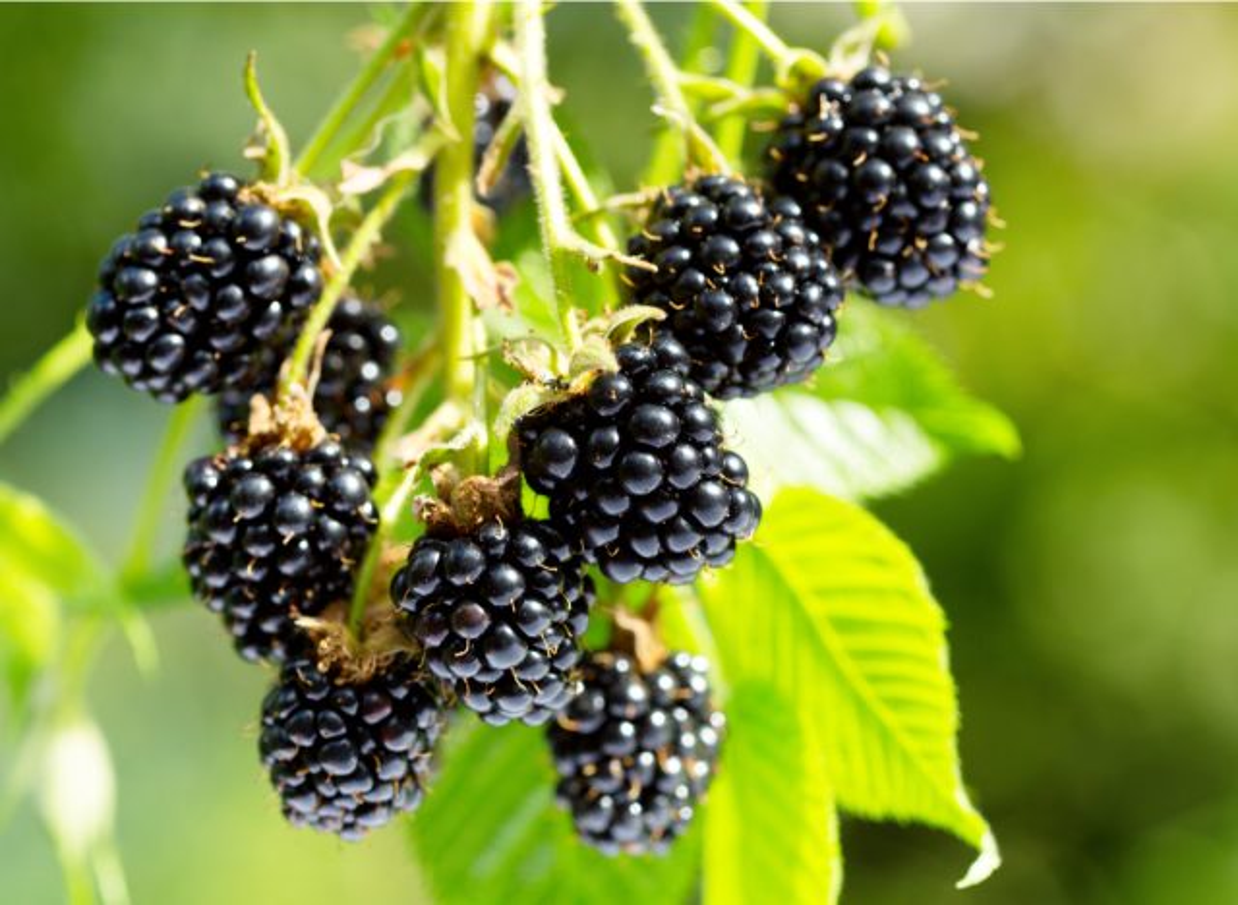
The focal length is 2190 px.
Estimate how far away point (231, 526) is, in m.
0.223
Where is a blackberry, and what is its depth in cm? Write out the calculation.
Location: (641, 470)
Edges: (589, 387), (710, 565)
Size in pixels = √((710 − 589)² + (565 − 387)²) = 215 px
Physical size ≈ 2.0 cm
Depth = focal length × physical size / size in pixels = 2190 × 2.0 / 215 = 20.4 cm
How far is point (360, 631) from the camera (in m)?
0.223
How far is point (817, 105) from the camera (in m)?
0.242
